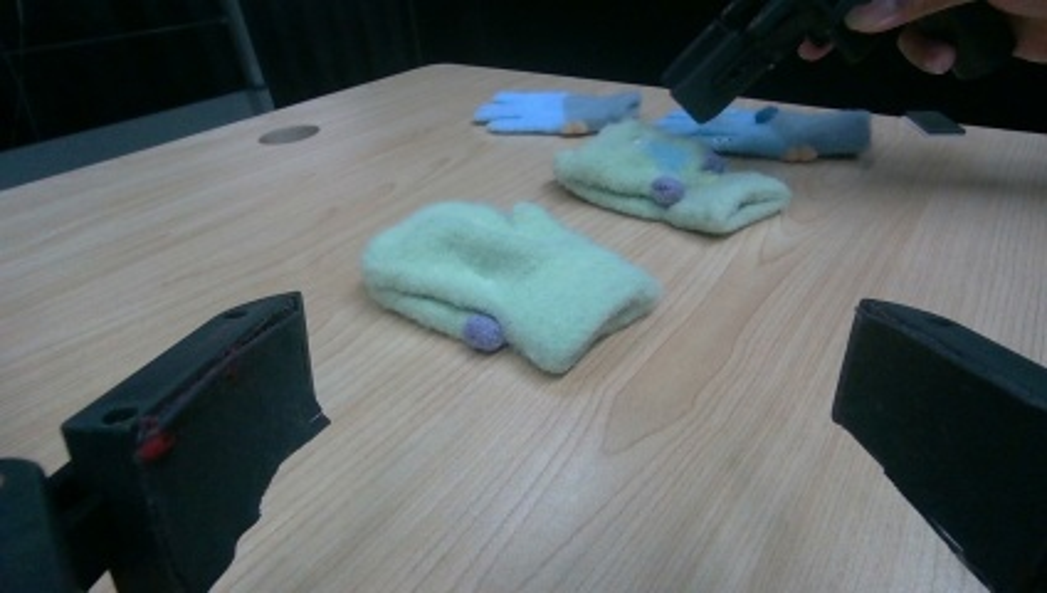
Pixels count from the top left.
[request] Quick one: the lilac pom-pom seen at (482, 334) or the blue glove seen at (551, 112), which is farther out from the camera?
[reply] the blue glove
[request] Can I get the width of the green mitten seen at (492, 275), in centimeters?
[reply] around 10.4 centimeters
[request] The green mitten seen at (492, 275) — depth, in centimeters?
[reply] around 21.1 centimeters
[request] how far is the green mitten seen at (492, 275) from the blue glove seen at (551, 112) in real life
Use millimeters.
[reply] around 245 millimeters
